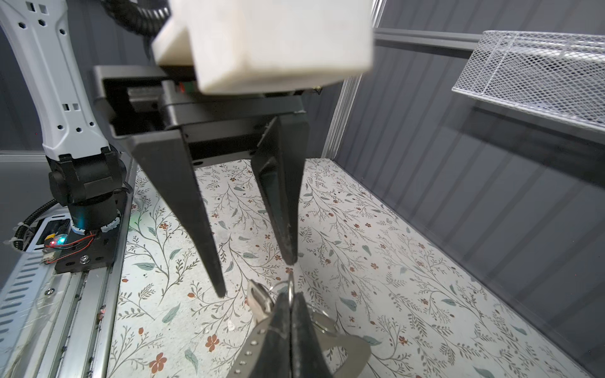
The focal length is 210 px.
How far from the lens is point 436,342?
1.197 feet

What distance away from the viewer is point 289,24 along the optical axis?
49 mm

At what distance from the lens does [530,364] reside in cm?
37.1

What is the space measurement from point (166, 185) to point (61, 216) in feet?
1.648

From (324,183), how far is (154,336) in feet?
1.931

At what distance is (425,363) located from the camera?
333 millimetres

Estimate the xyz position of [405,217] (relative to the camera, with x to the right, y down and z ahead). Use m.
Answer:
(0.384, 0.107, 0.716)

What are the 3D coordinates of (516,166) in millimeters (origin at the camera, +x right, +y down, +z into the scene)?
(500, -36, 470)

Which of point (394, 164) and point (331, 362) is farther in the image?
point (394, 164)

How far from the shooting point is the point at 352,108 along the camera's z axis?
2.907 feet

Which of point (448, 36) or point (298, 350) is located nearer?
point (298, 350)

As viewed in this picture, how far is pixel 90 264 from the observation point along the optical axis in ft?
1.112

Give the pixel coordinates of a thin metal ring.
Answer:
[290, 287]

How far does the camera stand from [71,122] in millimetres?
303

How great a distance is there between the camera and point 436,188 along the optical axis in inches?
24.30

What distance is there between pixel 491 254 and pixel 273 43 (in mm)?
707

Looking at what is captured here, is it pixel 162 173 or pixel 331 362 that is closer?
pixel 162 173

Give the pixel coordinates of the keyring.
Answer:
(347, 347)

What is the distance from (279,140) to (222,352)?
304 millimetres
